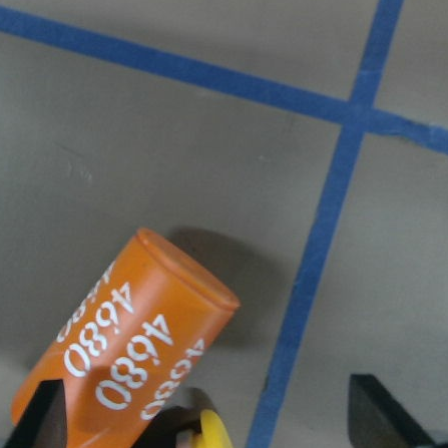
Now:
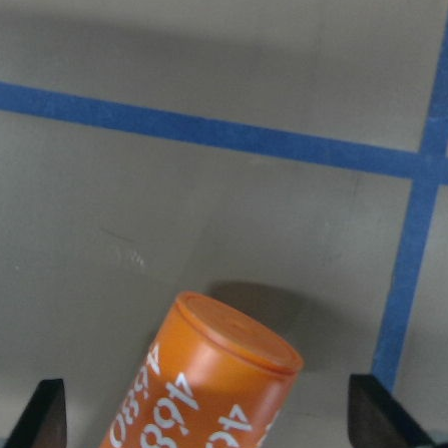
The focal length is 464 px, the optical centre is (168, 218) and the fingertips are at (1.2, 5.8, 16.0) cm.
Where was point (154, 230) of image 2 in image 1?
[105, 149]
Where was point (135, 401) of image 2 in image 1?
[84, 305]
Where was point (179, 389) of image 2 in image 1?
[122, 295]
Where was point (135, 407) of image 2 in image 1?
[83, 309]
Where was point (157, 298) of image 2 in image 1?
[103, 216]
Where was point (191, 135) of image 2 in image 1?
[145, 65]
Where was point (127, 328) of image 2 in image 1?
[76, 245]
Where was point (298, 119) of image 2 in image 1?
[243, 60]
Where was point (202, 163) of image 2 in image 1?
[154, 92]
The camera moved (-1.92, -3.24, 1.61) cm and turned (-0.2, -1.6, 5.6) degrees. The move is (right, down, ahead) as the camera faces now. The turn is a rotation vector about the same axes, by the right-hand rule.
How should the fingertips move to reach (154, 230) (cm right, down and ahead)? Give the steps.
Same point in image 1: (105, 149)
Lens distortion: small
With the camera's turn undone = (105, 149) rotated by (0.2, 1.6, -5.6) degrees = (112, 153)
Disparity in y = 153 - 230 = -77 px
Pixels from centre = 153 - 218 = -65 px
Depth = (focal length × move down - pixels from centre × move ahead) / disparity = (464 × (-3.24) - (-65) × 1.61) / (-77) = (-1503.36 - (-104.65)) / (-77) = -1398.71 / (-77) = 18.2 cm
Right of the camera = (x - centre x) × depth / focal length = (154 - 168) × 18.2 / 464 = -0.5 cm
Down from the camera = (y - centre y) × depth / focal length = (230 - 218) × 18.2 / 464 = 0.5 cm
From the fingertips = (right, down, depth) - fingertips = (-0.5, 0.5, 18.2) - (1.2, 5.8, 16.0) = (-1.7, -5.3, 2.2) cm
Between the fingers? no
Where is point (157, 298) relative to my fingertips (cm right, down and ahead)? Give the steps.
Same point in image 1: (103, 216)
Lens distortion: small
With the camera's turn undone = (103, 216) rotated by (0.2, 1.6, -5.6) degrees = (116, 220)
Disparity in y = 220 - 298 = -78 px
Pixels from centre = 220 - 218 = 2 px
Depth = (focal length × move down - pixels from centre × move ahead) / disparity = (464 × (-3.24) - 2 × 1.61) / (-78) = (-1503.36 - 3.22) / (-78) = -1506.58 / (-78) = 19.3 cm
Right of the camera = (x - centre x) × depth / focal length = (157 - 168) × 19.3 / 464 = -0.5 cm
Down from the camera = (y - centre y) × depth / focal length = (298 - 218) × 19.3 / 464 = 3.3 cm
From the fingertips = (right, down, depth) - fingertips = (-0.5, 3.3, 19.3) - (1.2, 5.8, 16.0) = (-1.7, -2.5, 3.3) cm
Between the fingers? no
